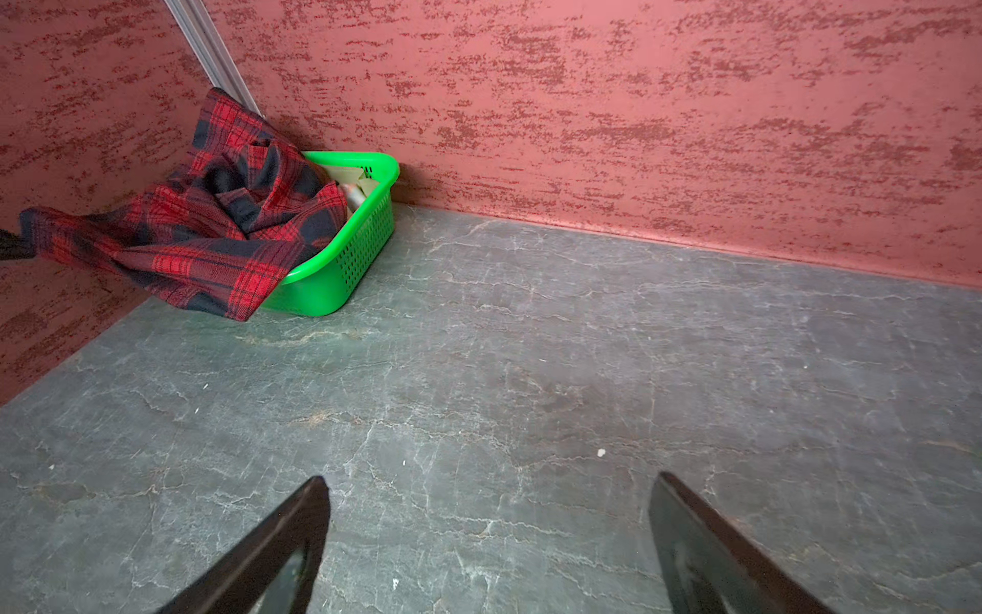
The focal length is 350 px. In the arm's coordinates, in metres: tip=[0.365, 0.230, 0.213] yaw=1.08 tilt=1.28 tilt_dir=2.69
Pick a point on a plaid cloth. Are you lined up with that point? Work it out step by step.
Plaid cloth: at (189, 263)
Going straight down, the gripper lands at: (530, 608)
Gap right in the image ≈ -0.288 m
Gap up in the image ≈ 0.229 m
Image right, in the arm's axes = (cos(yaw), sin(yaw)) = (cos(1.08), sin(1.08)) = (0.471, 0.882)
Image up, in the arm's axes = (-sin(yaw), cos(yaw)) = (-0.882, 0.471)
Move = gap right × image right + gap up × image up = -0.288 × (0.471, 0.882) + 0.229 × (-0.882, 0.471) = (-0.338, -0.146) m
Goal = tip + move = (0.365, 0.230) + (-0.338, -0.146) = (0.027, 0.084) m
Length of the move = √((-0.338)² + (-0.146)²) = 0.368 m
Lined up (within 0.02 m)? 0.368 ≥ 0.02, so no
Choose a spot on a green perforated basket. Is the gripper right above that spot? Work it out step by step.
Green perforated basket: at (318, 284)
Going straight down, the gripper lands at: (530, 608)
Gap right in the image ≈ -0.208 m
Gap up in the image ≈ 0.265 m
Image right, in the arm's axes = (cos(yaw), sin(yaw)) = (cos(1.08), sin(1.08)) = (0.471, 0.882)
Image up, in the arm's axes = (-sin(yaw), cos(yaw)) = (-0.882, 0.471)
Move = gap right × image right + gap up × image up = -0.208 × (0.471, 0.882) + 0.265 × (-0.882, 0.471) = (-0.332, -0.059) m
Goal = tip + move = (0.365, 0.230) + (-0.332, -0.059) = (0.033, 0.171) m
Length of the move = √((-0.332)² + (-0.059)²) = 0.337 m
Lined up (within 0.02 m)? 0.337 ≥ 0.02, so no
